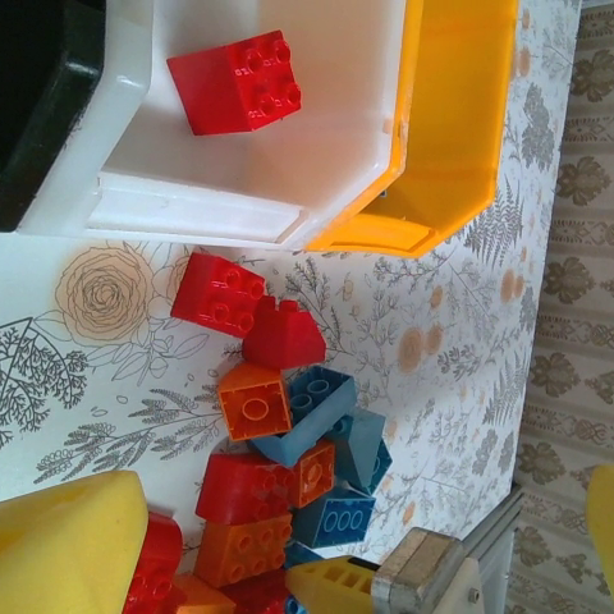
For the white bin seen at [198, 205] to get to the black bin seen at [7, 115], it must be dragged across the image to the left.
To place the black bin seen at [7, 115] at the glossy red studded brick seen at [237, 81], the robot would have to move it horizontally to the right in the image.
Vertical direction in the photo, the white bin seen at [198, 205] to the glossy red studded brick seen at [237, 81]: up.
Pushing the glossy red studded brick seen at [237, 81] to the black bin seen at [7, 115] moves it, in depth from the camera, closer
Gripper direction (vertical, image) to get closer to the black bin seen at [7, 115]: up.
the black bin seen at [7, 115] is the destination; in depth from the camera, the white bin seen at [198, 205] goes closer
